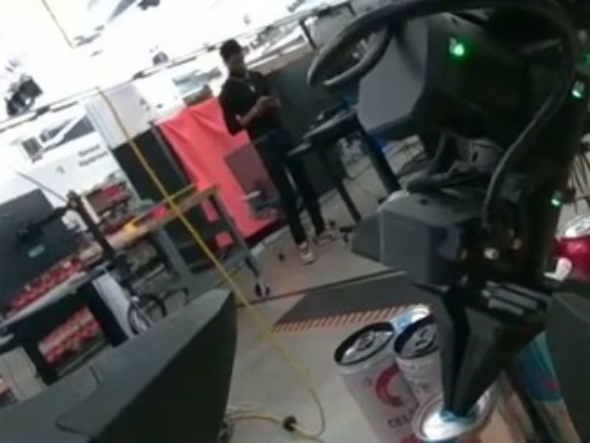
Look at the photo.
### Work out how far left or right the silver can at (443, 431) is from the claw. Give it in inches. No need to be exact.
2 inches right

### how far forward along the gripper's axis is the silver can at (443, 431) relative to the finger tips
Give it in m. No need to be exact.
Approximately 0.19 metres

